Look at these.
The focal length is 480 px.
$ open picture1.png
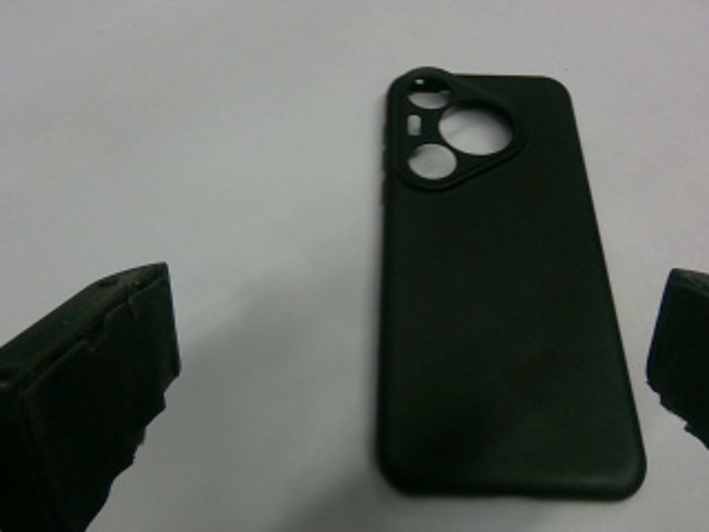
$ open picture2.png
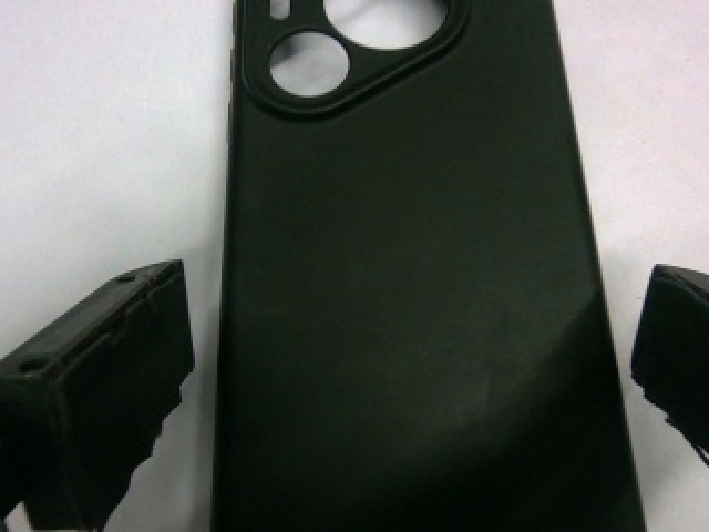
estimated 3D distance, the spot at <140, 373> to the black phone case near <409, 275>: 47 mm
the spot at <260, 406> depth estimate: 82 mm
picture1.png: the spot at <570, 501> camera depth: 137 mm
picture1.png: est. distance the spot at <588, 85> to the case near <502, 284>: 116 mm
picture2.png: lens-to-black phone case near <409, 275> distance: 88 mm
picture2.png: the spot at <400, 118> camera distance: 107 mm
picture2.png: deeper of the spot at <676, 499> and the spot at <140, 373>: the spot at <676, 499>
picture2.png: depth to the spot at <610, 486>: 80 mm
